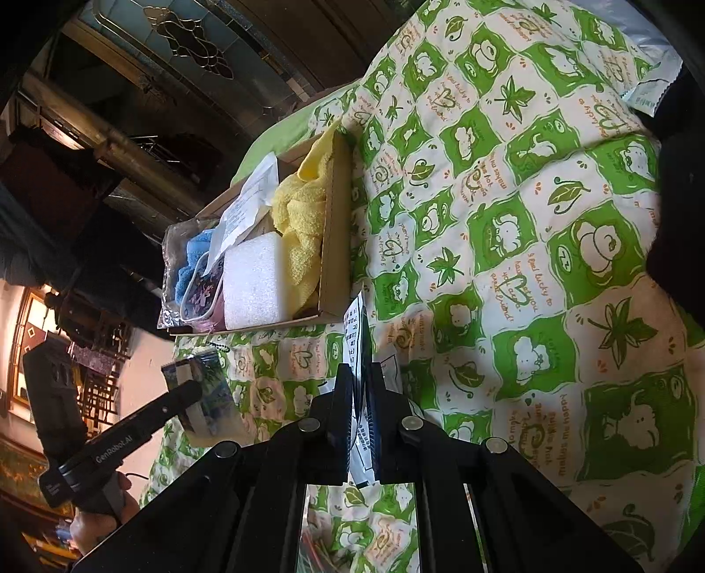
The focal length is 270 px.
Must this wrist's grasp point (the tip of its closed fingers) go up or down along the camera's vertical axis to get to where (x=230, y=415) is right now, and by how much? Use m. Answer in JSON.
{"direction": "down", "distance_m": 0.061}

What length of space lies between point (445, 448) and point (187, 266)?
0.37 meters

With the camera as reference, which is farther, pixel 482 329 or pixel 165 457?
pixel 165 457

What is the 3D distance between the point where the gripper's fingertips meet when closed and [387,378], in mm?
64

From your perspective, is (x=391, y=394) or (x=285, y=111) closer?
(x=391, y=394)

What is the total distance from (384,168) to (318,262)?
4.22 inches

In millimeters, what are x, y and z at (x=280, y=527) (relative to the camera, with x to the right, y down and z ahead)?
(-16, 48, 41)

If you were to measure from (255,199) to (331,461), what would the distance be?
0.27m

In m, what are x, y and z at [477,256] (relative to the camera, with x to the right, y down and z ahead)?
(0.075, -0.028, 0.154)

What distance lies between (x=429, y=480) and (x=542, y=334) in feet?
0.30

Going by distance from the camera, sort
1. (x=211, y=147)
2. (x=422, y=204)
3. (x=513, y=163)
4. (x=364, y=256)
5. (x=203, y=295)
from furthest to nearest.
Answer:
(x=211, y=147) > (x=203, y=295) > (x=364, y=256) > (x=422, y=204) > (x=513, y=163)

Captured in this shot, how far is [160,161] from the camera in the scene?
47.58 inches

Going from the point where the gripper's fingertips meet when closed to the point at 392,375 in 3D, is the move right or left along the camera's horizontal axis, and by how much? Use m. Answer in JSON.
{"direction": "right", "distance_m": 0.024}

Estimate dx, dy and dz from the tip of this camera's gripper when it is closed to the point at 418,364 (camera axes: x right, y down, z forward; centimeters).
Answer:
(4.2, 0.6, 5.0)

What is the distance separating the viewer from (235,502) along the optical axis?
5.0cm

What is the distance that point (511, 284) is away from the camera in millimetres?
129

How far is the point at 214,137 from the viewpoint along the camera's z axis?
3.552 ft

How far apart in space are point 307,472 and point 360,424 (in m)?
0.05

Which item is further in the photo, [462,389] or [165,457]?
[165,457]

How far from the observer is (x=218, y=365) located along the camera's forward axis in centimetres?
19.8

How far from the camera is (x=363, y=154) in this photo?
254 millimetres

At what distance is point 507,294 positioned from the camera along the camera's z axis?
130mm

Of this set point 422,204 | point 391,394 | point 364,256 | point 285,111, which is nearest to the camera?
point 391,394

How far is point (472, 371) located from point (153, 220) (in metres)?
2.59

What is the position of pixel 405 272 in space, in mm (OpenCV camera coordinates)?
(38, -23, 208)

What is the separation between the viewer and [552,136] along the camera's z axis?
9.7cm

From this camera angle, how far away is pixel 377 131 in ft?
0.73
